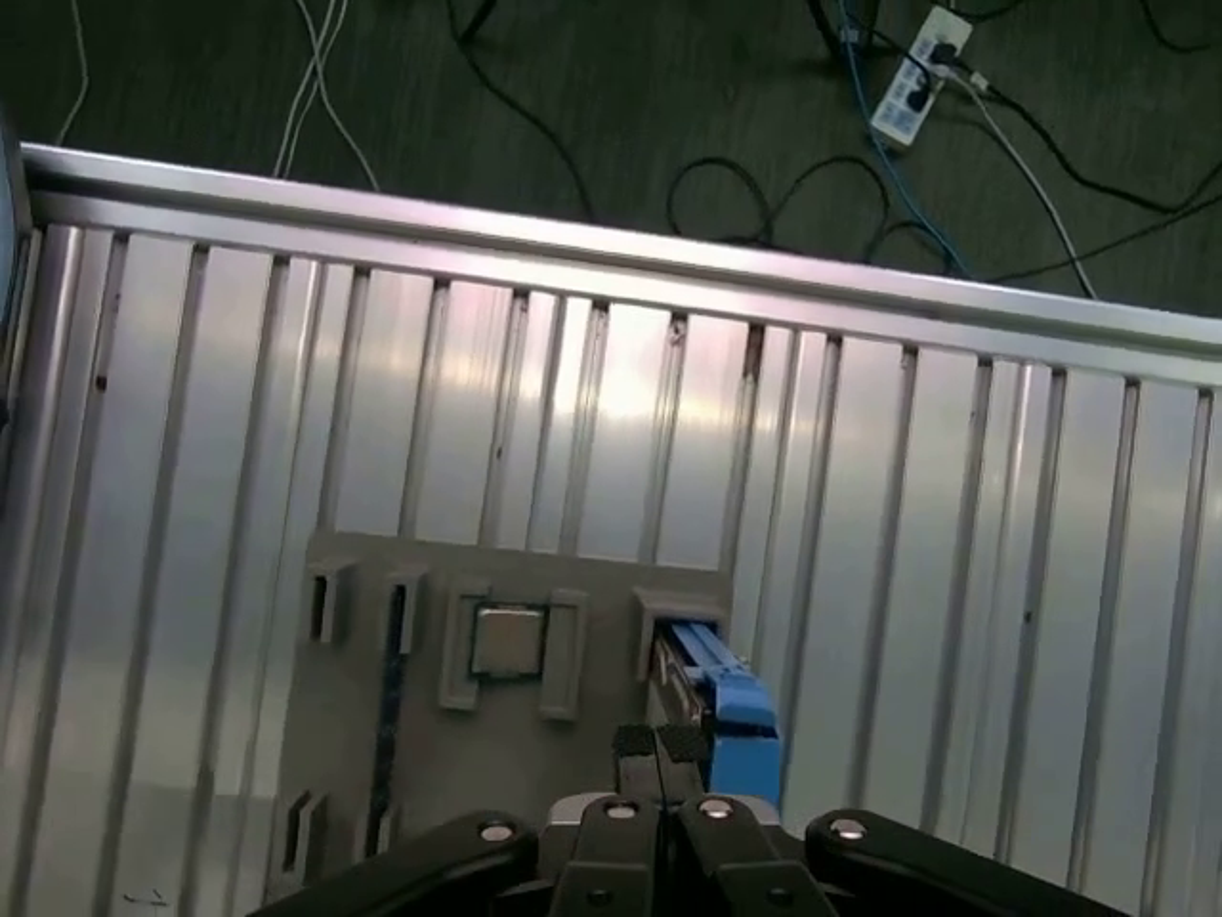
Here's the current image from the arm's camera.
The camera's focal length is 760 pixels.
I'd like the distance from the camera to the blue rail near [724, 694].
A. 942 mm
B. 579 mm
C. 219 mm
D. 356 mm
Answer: C.
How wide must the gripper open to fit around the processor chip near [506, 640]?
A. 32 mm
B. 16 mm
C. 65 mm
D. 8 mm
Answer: A.
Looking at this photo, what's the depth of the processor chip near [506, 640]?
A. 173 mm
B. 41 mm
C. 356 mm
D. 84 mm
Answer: C.
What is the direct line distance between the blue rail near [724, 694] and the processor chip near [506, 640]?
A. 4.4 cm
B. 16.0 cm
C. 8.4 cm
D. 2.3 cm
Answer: B.
